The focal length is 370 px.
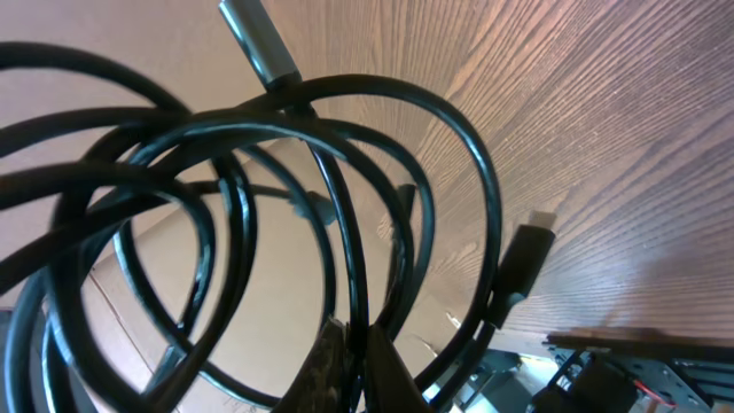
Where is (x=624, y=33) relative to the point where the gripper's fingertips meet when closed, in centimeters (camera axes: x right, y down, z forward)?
(17.1, -14.7, 14.8)

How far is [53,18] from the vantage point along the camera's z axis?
1.429 feet

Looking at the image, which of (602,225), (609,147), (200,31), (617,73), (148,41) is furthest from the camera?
(200,31)

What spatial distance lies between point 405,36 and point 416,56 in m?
0.026

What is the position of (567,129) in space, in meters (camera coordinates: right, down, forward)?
(0.179, -0.066, 0.326)

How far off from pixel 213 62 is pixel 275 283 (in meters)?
0.599

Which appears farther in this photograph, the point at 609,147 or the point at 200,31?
the point at 200,31

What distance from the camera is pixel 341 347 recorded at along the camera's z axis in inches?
3.02

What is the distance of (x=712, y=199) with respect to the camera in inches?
10.58

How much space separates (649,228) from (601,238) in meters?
0.056

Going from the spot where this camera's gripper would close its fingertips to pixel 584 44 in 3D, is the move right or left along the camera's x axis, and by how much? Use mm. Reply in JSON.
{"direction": "right", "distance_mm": 160}

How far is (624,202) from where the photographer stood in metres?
0.330

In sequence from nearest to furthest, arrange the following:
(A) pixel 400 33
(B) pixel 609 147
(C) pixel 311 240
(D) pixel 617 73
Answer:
(D) pixel 617 73
(B) pixel 609 147
(A) pixel 400 33
(C) pixel 311 240

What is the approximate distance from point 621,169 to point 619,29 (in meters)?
0.119

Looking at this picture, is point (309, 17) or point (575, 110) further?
point (309, 17)

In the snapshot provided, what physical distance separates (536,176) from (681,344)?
0.237 metres

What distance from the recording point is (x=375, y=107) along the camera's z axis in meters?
0.575

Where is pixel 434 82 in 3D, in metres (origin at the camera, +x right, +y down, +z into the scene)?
(0.080, -0.140, 0.426)

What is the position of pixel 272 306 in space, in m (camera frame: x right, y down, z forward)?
(-0.249, 0.279, 1.014)

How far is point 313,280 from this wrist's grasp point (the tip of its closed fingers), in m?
0.972

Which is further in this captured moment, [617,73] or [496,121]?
[496,121]

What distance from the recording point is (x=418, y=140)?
54.1 centimetres

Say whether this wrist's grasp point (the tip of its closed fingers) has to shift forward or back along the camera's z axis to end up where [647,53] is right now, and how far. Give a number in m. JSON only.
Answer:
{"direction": "forward", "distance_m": 0.145}

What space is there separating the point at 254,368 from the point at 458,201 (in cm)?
73.3

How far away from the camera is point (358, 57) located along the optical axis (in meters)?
0.519

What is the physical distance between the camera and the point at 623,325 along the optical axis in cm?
44.9

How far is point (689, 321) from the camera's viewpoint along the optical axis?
0.363m
